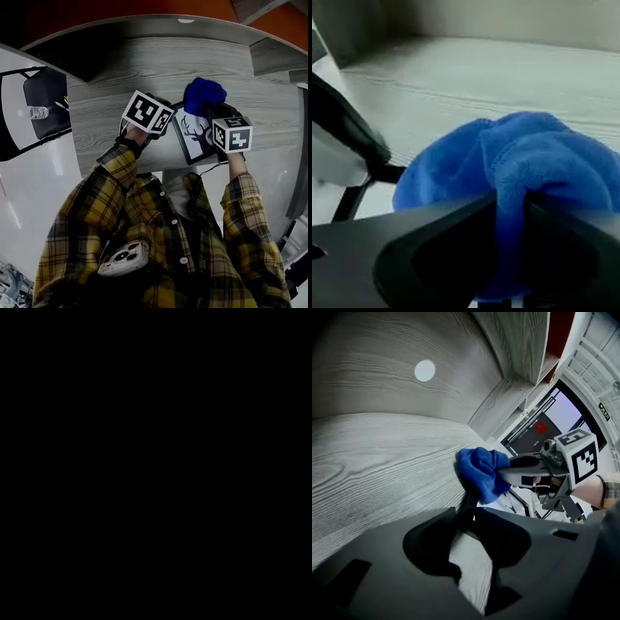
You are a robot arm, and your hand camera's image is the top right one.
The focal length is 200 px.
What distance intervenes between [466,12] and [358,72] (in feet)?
0.671

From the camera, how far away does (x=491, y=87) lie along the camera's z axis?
0.219 metres

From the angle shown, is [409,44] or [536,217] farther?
[409,44]

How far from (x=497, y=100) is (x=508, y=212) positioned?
0.130 metres

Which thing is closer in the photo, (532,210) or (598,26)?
(532,210)

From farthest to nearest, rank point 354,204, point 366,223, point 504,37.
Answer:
point 504,37 > point 354,204 > point 366,223

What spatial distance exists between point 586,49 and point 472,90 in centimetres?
17.0

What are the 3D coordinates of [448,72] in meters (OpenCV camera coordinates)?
(-0.026, -0.104, 0.255)

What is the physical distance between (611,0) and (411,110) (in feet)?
0.891

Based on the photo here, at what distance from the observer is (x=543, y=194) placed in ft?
0.332

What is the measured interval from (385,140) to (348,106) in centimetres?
4.9

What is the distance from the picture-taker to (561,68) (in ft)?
0.688

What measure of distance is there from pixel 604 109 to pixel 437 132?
16.2 centimetres

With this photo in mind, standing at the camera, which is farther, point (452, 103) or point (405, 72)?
point (405, 72)

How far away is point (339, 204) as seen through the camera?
0.168 m

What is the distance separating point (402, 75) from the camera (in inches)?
10.98

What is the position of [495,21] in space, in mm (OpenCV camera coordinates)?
(38, -195, 258)

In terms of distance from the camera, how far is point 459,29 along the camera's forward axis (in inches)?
11.90

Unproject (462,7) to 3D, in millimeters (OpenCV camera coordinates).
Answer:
(-16, -222, 265)

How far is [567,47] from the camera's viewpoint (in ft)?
0.756

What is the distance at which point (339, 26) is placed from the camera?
30.6 centimetres

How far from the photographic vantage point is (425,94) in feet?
0.782

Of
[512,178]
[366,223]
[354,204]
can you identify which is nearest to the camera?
[366,223]
